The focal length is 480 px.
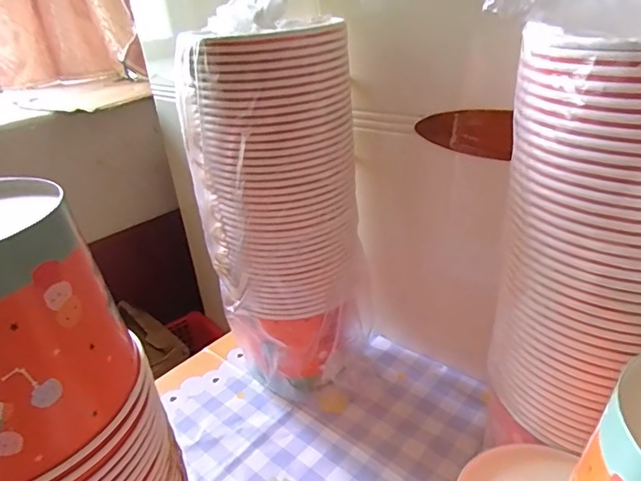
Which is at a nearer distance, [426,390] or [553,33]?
[553,33]

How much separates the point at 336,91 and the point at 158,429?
337 millimetres

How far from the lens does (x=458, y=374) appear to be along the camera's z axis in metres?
0.627

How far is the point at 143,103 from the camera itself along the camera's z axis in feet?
3.398

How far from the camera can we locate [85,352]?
0.925 feet

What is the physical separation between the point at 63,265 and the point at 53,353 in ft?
0.161

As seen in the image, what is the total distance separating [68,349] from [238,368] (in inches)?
16.68

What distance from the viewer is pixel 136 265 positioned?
1.124 meters

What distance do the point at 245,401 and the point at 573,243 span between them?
45.9cm

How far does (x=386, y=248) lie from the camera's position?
67.0cm

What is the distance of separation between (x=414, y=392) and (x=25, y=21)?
1970 mm

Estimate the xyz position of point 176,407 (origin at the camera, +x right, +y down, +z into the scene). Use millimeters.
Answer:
(-184, 215, 611)

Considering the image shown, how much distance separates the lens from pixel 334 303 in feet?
1.793

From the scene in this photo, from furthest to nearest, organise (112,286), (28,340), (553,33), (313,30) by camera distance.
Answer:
(112,286)
(313,30)
(553,33)
(28,340)

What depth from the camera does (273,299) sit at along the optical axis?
529 millimetres

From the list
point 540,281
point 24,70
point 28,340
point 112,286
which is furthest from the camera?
point 24,70

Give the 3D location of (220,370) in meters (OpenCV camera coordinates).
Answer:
(-0.140, 0.182, 0.668)

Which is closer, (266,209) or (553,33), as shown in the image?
(553,33)

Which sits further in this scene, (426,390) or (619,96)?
(426,390)

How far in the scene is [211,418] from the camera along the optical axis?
59.7 centimetres

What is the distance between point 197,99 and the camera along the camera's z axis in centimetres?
45.8

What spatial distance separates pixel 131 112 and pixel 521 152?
946 millimetres

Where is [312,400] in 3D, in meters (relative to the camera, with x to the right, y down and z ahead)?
(-0.010, 0.205, 0.608)
